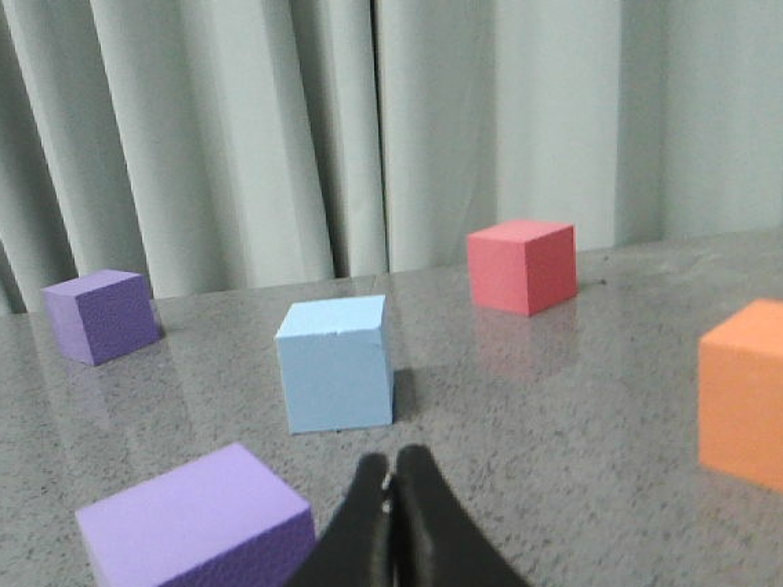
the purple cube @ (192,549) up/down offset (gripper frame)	down 6.8 cm
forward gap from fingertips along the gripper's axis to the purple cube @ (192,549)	7.0 cm
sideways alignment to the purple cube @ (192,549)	left 6.3 cm
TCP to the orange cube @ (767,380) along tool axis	15.7 cm
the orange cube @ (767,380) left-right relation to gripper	right
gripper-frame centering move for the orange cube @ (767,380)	right 15.0 cm, down 5.3 cm
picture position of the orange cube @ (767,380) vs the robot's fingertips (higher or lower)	higher
